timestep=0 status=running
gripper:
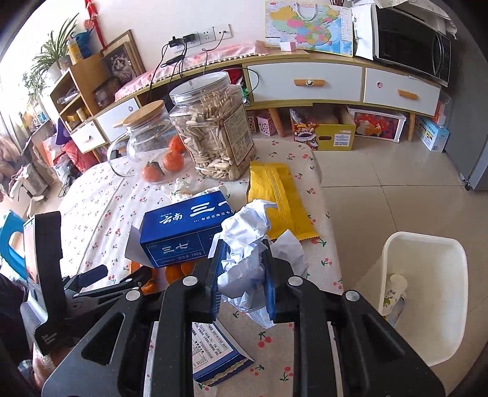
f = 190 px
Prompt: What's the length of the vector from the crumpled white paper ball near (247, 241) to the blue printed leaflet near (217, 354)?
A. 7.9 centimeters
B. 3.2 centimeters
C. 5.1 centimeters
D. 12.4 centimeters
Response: D.

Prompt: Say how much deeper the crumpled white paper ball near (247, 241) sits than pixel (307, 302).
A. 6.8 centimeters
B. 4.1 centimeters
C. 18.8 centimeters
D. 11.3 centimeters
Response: B.

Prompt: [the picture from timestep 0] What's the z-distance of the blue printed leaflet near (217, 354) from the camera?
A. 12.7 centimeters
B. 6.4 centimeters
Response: A.

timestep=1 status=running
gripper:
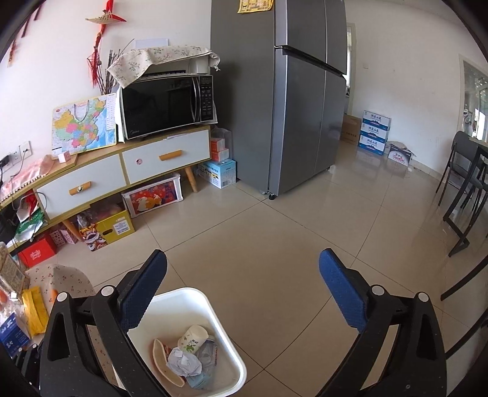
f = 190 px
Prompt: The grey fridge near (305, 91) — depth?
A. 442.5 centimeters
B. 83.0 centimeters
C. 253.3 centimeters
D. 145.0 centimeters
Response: B.

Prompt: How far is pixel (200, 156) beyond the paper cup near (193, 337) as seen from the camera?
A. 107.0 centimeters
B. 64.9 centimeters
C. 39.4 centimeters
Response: B.

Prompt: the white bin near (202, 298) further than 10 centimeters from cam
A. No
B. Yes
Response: B.

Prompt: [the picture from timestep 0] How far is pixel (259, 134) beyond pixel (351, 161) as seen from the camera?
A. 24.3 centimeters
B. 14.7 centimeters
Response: A.

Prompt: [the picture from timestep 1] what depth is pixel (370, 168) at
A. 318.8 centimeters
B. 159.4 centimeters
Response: B.

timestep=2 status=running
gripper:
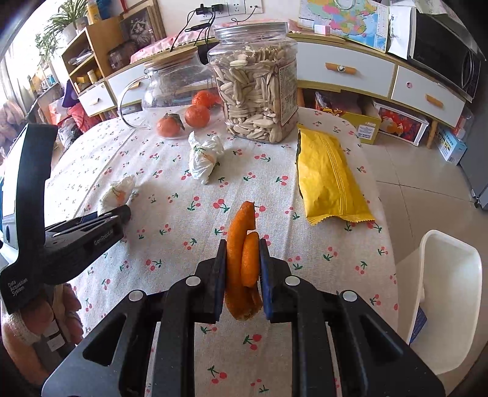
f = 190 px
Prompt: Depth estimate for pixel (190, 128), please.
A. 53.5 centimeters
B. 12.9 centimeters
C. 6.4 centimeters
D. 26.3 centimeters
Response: D.

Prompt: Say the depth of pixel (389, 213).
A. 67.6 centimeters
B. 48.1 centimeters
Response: B.

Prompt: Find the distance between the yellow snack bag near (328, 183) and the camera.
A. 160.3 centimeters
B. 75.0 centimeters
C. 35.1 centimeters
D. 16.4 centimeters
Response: D.

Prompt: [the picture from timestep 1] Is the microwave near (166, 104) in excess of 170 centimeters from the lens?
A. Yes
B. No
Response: B.

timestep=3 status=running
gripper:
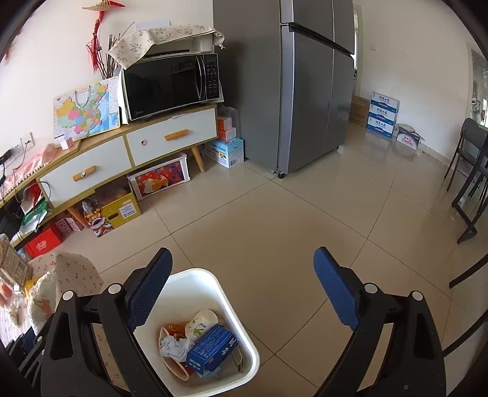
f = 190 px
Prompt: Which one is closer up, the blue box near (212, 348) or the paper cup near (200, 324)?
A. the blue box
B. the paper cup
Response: A.

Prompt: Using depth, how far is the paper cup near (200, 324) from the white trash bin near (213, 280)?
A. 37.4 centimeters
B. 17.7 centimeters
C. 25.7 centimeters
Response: B.

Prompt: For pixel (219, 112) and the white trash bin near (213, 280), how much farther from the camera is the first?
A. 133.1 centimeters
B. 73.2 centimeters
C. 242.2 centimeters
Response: B.

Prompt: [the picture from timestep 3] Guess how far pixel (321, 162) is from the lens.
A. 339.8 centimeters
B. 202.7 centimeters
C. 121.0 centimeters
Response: C.

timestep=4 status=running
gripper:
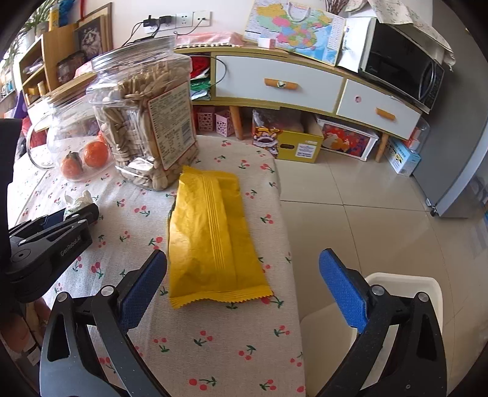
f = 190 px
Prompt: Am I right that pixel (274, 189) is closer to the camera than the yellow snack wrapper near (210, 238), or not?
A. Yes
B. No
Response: B.

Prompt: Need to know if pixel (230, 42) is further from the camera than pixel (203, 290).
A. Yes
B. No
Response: A.

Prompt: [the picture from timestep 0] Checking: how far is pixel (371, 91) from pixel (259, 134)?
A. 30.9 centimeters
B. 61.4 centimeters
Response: B.

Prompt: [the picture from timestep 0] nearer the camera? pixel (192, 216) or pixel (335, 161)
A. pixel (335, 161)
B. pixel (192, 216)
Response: B.

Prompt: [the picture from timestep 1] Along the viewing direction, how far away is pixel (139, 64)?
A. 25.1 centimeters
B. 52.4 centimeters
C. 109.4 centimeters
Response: B.

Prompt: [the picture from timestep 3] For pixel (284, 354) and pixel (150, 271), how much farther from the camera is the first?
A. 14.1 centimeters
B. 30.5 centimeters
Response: B.

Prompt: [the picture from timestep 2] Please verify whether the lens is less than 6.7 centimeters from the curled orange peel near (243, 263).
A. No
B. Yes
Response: A.

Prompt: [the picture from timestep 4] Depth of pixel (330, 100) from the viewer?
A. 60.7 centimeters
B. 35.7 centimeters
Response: A.

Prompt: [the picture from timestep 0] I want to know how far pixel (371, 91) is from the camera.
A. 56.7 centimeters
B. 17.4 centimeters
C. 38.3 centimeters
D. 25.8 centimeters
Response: A.

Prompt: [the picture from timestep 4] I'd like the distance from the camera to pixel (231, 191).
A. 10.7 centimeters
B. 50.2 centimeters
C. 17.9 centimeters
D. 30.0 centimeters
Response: C.

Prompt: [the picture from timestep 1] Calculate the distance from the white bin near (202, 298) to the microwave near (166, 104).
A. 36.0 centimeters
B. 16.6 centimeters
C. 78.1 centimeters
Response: C.

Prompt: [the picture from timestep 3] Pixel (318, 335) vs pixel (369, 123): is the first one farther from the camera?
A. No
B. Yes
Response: A.

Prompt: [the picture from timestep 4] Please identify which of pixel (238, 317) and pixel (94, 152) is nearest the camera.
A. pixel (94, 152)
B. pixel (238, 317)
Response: B.

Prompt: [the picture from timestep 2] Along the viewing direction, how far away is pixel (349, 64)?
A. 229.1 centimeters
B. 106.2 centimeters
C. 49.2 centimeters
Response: C.

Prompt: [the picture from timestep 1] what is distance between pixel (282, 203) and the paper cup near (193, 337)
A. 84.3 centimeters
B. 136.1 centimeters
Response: A.

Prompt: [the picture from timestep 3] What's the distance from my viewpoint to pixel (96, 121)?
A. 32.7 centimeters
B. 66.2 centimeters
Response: B.

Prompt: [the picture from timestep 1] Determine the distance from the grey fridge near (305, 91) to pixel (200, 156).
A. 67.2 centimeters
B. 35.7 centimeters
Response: A.

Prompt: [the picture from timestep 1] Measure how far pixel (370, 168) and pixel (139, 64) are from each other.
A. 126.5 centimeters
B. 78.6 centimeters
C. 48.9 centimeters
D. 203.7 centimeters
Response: D.

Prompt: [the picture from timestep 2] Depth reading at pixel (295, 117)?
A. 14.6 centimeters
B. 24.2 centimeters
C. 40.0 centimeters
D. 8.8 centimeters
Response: B.

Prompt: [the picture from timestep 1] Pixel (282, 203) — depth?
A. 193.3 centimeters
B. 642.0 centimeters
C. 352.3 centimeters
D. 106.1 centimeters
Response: D.

